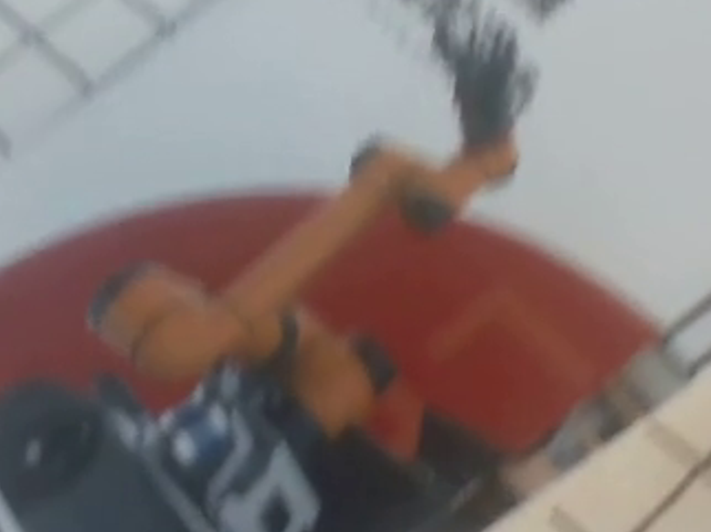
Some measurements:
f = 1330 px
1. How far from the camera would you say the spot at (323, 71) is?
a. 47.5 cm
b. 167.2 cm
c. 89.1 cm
a. 47.5 cm
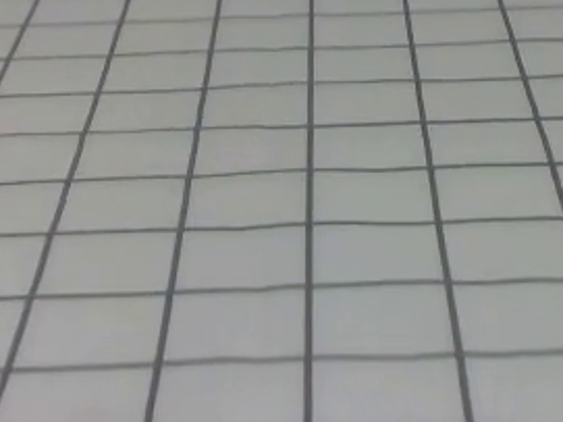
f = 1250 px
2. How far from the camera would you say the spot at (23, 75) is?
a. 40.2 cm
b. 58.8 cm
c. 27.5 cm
b. 58.8 cm
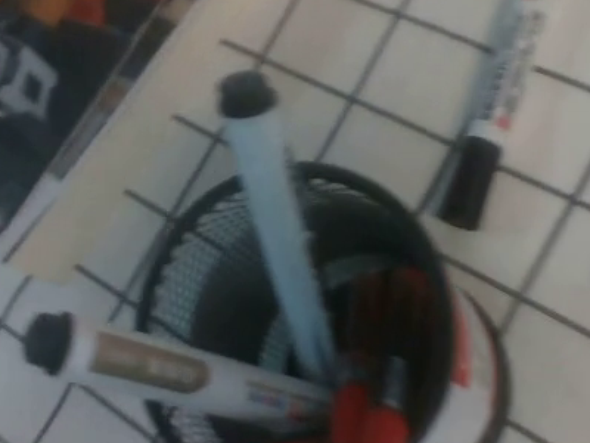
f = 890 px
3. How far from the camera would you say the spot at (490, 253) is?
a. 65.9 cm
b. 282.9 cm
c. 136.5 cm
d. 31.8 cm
d. 31.8 cm
